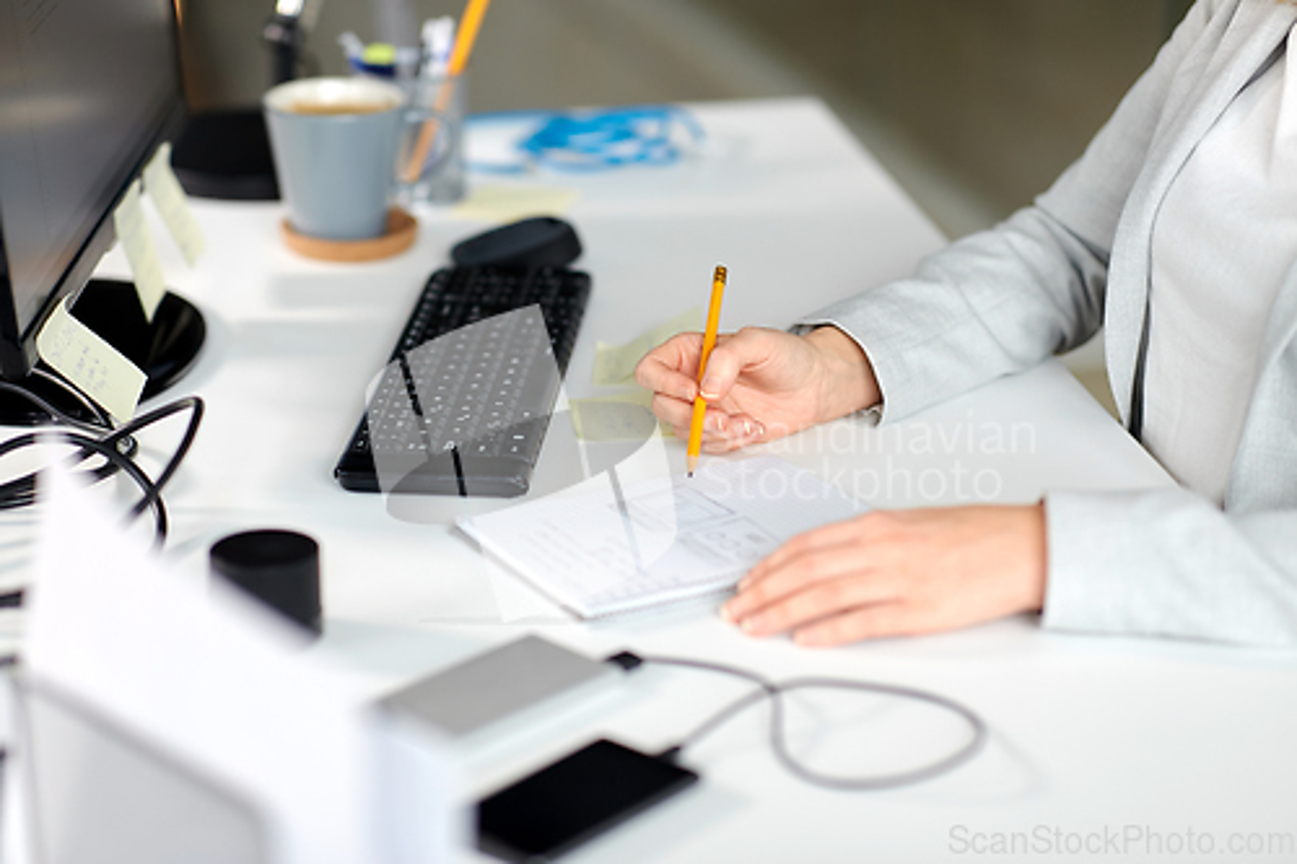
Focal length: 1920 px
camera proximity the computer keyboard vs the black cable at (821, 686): The black cable
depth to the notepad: 39.6 inches
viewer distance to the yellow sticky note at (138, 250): 48.4 inches
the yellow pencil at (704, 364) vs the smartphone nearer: The smartphone
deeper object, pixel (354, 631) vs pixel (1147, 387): Pixel (1147, 387)
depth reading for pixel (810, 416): 45.2 inches
